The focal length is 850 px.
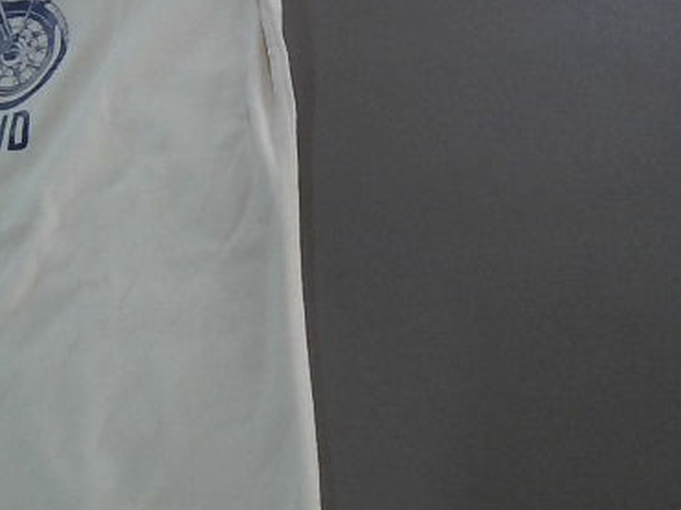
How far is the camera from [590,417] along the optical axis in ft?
0.870

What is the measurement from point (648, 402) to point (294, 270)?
126 mm

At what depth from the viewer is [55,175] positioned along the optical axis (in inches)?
13.07

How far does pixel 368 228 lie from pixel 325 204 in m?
0.018

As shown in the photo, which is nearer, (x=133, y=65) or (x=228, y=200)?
(x=228, y=200)

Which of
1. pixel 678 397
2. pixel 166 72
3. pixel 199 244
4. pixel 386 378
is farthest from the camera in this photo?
pixel 166 72

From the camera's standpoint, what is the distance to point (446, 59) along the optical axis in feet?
1.026

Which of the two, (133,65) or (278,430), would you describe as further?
(133,65)

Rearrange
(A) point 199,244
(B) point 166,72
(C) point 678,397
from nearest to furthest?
1. (C) point 678,397
2. (A) point 199,244
3. (B) point 166,72

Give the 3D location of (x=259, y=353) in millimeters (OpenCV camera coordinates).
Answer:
(-27, 33, 294)

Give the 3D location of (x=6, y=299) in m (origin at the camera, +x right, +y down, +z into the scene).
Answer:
(-0.122, 0.016, 0.320)

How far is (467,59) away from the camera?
0.311 metres

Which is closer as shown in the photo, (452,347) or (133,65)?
(452,347)

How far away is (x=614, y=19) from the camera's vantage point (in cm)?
30.3

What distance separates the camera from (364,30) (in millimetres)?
324

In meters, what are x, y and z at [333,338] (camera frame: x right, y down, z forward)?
(-0.002, 0.028, 0.291)

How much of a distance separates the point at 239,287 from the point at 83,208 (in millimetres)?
72

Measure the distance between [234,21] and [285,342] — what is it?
0.133m

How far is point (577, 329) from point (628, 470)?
1.82 inches

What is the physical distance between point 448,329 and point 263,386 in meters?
0.065

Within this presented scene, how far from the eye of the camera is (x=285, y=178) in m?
0.310

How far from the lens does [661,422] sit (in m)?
0.260

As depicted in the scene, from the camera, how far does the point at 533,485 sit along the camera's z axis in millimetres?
263
